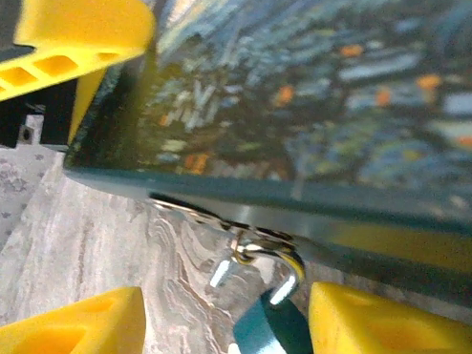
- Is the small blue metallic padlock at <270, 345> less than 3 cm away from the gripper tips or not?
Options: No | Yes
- Yes
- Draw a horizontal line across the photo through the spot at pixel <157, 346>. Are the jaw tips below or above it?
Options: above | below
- above
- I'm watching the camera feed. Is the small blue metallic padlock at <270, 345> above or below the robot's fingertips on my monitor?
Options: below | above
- below
